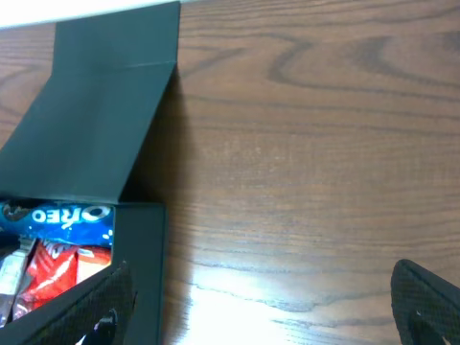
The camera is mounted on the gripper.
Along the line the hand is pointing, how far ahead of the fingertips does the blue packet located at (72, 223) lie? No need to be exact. 19 centimetres
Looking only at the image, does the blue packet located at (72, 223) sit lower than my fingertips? no
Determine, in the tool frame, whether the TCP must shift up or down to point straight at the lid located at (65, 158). down
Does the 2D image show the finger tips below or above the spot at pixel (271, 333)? above
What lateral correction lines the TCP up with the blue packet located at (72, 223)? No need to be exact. 19 centimetres to the left
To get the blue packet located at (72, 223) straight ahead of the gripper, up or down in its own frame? down
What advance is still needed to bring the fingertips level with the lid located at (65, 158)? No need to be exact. 23 centimetres
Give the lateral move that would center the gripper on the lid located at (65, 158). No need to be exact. 21 centimetres to the left
